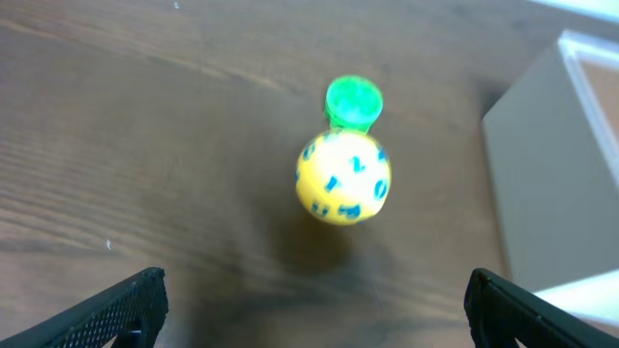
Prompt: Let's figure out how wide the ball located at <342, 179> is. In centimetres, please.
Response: About 6.2 cm.

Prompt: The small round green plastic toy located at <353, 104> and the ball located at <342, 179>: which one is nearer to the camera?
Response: I'd say the ball.

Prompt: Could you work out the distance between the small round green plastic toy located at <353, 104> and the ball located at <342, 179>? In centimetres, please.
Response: They're about 11.1 cm apart.

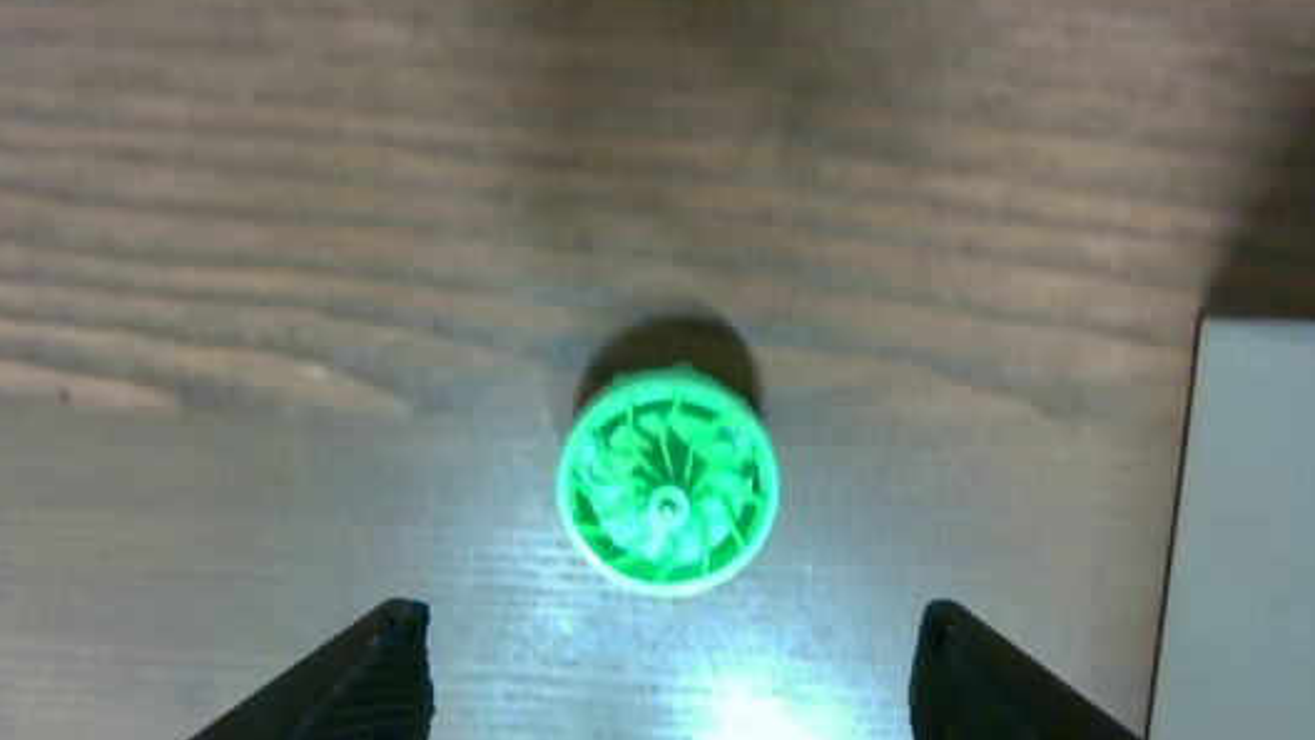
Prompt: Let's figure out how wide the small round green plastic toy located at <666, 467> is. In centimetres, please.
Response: About 5.0 cm.

